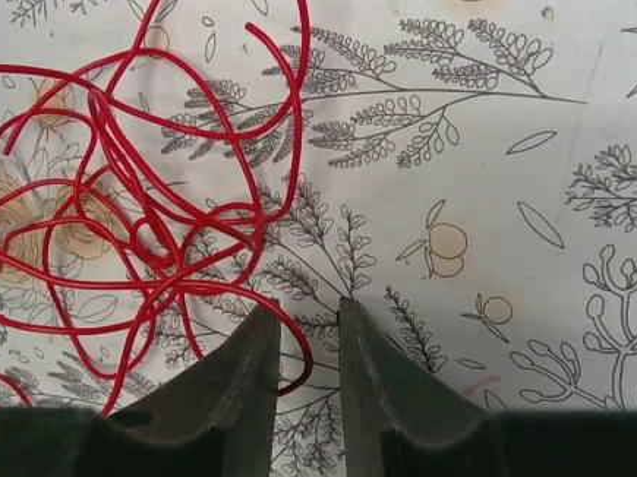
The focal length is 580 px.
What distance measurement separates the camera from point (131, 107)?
0.557 feet

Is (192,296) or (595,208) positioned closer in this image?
(595,208)

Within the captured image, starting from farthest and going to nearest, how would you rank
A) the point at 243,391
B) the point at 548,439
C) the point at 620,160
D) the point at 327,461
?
the point at 327,461 > the point at 620,160 > the point at 243,391 > the point at 548,439

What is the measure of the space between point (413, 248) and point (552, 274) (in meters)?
0.033

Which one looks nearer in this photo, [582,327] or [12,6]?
[582,327]

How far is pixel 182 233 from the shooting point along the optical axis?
0.172m

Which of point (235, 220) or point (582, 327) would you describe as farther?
point (235, 220)

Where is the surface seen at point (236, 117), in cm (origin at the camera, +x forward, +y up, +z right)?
(15.8, 3.3, -2.3)

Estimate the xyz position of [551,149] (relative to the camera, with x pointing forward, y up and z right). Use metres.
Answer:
(0.126, 0.019, 0.051)

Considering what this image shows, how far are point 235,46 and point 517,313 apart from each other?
10.0 cm

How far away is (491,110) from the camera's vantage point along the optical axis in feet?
0.424

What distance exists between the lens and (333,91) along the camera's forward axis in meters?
0.144

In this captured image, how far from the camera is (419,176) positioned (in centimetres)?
13.9

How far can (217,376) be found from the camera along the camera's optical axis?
9.3 cm

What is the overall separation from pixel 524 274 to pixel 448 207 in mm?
23

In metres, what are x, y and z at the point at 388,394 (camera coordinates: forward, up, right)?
(0.086, -0.023, 0.010)

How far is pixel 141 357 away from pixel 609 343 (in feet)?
0.459

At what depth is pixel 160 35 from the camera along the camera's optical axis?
16.3 cm

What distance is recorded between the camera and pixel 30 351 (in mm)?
216

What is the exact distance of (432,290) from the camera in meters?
0.144

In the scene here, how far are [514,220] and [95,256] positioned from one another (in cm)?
13.4

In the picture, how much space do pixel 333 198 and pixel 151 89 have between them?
65mm

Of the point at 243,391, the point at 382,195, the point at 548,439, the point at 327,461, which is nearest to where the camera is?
the point at 548,439
